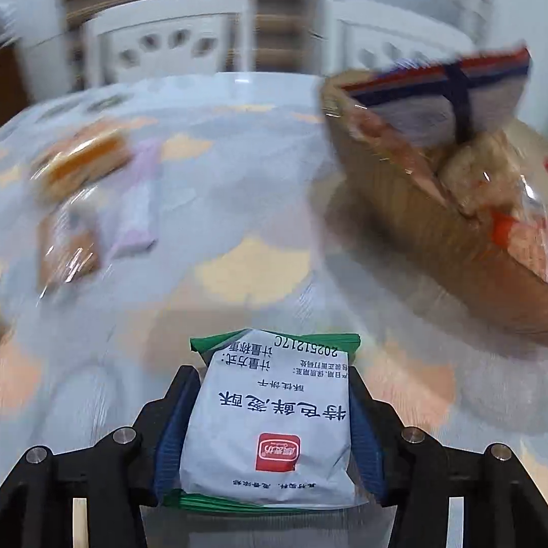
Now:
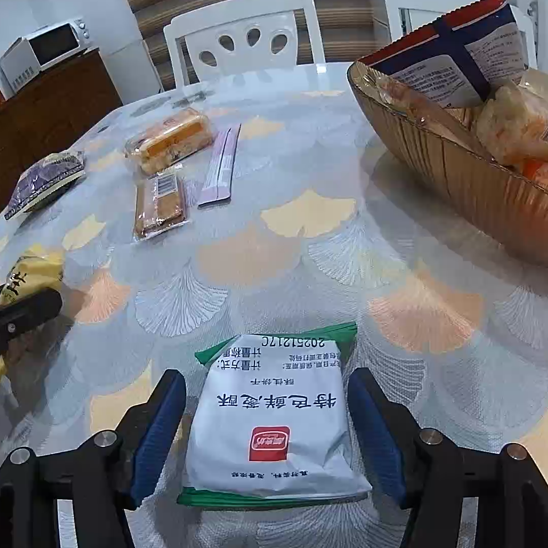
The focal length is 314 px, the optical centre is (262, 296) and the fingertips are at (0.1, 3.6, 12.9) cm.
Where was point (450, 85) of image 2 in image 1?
[435, 129]
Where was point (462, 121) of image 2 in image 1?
[430, 164]
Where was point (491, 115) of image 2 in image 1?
[467, 164]
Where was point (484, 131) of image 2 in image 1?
[455, 179]
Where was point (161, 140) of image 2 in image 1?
[74, 157]
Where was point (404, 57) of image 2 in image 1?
[393, 92]
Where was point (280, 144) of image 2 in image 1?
[210, 171]
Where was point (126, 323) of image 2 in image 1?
[46, 417]
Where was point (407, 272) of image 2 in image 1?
[375, 349]
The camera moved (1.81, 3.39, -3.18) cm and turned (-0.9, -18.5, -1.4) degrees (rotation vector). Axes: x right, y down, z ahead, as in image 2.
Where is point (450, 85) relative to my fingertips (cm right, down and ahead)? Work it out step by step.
In image 1: (435, 129)
Lens distortion: too large to triangulate
Depth: about 12.0 cm
Right of the camera: about 10.4 cm
Down from the camera: about -11.6 cm
Offset = (right, down, depth) - fingertips = (10.4, -11.6, 12.0) - (0.1, 3.6, 12.9) = (10.3, -15.2, -0.9) cm
Between the fingers? no
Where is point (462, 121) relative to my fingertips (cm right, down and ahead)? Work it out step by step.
In image 1: (430, 164)
Lens distortion: too large to triangulate
Depth: about 13.7 cm
Right of the camera: about 11.9 cm
Down from the camera: about -10.4 cm
Offset = (right, down, depth) - fingertips = (11.9, -10.4, 13.7) - (0.1, 3.6, 12.9) = (11.8, -14.0, 0.8) cm
Between the fingers? no
